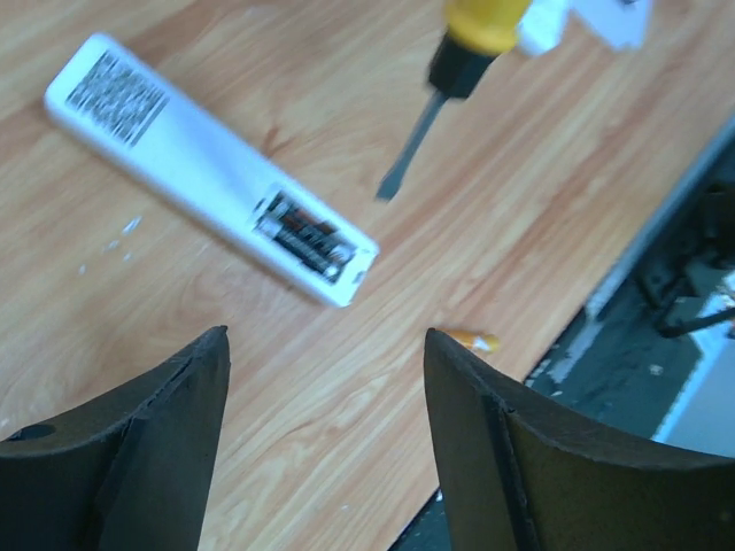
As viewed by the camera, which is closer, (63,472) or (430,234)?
(63,472)

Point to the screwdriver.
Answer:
(415, 144)

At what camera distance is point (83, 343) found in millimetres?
194

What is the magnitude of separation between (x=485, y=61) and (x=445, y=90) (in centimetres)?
1.1

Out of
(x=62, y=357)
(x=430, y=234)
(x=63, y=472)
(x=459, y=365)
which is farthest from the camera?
(x=430, y=234)

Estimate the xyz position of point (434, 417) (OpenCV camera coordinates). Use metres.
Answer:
(0.018, 0.038, 0.133)

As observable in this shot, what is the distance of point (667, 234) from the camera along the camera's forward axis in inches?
14.70

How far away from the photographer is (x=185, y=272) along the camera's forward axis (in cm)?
21.5

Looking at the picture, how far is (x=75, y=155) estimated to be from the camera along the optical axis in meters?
0.193

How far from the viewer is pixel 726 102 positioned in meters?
0.430

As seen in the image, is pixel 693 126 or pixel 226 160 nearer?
pixel 226 160

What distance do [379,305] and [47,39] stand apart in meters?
0.189

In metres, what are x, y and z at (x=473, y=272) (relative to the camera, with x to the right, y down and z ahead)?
(0.061, -0.002, 0.296)

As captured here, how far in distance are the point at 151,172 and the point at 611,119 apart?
0.313 metres

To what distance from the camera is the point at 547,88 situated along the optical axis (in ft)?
1.072

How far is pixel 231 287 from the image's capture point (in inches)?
8.84

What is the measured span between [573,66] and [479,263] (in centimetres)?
15.6

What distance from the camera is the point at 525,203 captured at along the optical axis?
317mm

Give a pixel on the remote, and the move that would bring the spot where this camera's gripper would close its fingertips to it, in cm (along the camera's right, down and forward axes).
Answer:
(179, 149), offset (-6.2, -6.9, 4.5)

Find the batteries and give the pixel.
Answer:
(303,235)
